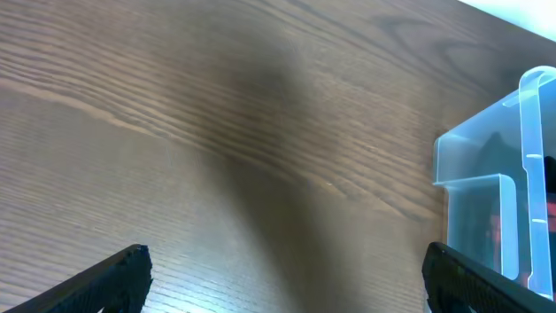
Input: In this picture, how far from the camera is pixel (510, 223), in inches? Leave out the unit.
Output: 9.2
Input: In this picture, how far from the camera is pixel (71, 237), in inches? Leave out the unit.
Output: 10.5
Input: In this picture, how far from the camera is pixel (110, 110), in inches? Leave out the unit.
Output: 11.9
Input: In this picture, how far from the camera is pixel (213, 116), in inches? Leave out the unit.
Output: 12.6
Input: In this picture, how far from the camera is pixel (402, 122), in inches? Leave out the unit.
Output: 14.4
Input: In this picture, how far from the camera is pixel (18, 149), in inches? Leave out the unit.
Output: 10.9
